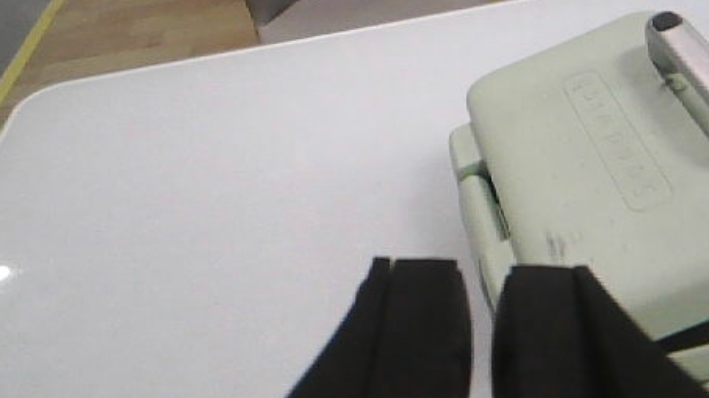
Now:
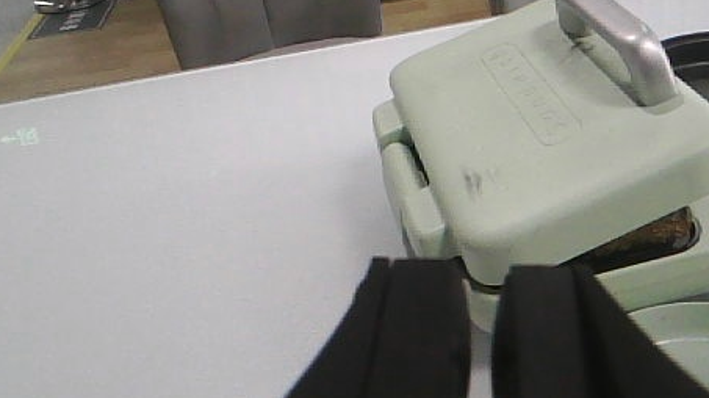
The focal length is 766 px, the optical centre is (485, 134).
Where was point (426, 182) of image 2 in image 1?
[507, 234]
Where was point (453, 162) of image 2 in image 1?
[535, 217]
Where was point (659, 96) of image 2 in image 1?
out of view
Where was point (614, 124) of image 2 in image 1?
[708, 193]
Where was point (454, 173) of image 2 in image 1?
[536, 233]
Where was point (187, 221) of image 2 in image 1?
[266, 229]
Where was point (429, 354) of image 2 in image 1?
on the gripper
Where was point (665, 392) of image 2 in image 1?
on the gripper
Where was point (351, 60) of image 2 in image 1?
[422, 39]
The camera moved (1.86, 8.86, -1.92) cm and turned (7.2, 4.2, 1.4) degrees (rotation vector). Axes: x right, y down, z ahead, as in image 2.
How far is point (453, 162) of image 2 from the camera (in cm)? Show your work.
Match in image 1: (535, 217)
Lens distortion: small
With the camera's turn undone = (535, 217) rotated by (-7.2, -4.2, -1.4) degrees = (482, 315)
Shift in y = 315 − 162 = 153 px
Pixels from centre = 315 − 134 = 181 px
Depth = (focal length × move down − pixels from centre × move ahead) ÷ shift = (766 × 8.86 − 181 × (-1.92)) ÷ 153 = (6786.76 − (-347.52)) ÷ 153 = 7134.28 ÷ 153 = 46.6 cm
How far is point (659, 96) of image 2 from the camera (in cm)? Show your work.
Match in image 1: out of view, so can't triangulate
Depth by eye ≈ 44.2 cm
